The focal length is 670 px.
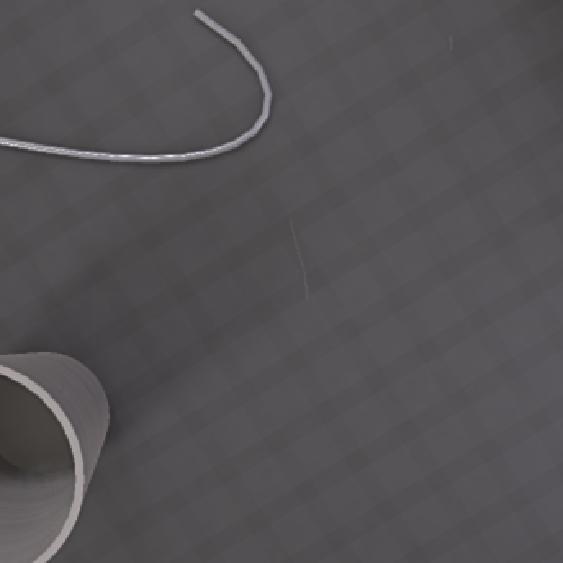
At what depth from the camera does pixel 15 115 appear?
31.4 cm

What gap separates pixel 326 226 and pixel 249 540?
157mm

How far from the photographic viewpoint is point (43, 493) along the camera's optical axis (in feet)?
1.01

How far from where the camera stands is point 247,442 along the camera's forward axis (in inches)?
12.81

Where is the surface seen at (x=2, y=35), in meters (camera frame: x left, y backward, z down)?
(0.129, -0.311, -0.114)

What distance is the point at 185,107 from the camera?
311 millimetres

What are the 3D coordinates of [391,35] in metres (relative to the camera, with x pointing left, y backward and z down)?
(-0.051, -0.305, -0.115)

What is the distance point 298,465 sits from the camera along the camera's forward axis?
326 mm

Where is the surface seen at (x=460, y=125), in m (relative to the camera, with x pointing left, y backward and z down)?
(-0.084, -0.308, -0.073)

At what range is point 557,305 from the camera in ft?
1.03

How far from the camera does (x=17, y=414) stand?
323mm

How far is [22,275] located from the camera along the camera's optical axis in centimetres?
32.1

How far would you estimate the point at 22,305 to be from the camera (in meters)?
0.32
